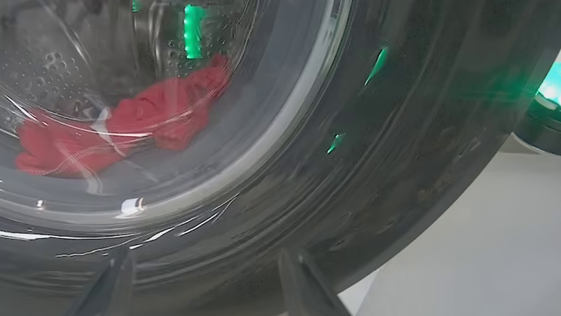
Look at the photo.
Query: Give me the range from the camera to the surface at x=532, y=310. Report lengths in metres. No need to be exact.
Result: From the lens, the surface at x=532, y=310 is about 0.75 metres away.
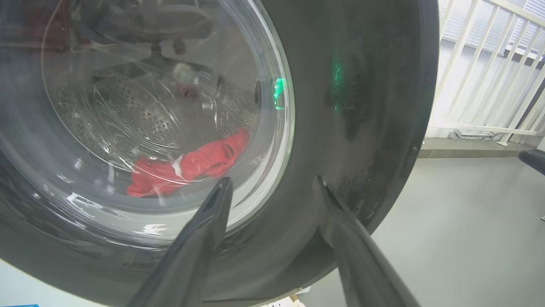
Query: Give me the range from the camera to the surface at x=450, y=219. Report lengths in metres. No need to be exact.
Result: From the lens, the surface at x=450, y=219 is about 0.89 metres away.
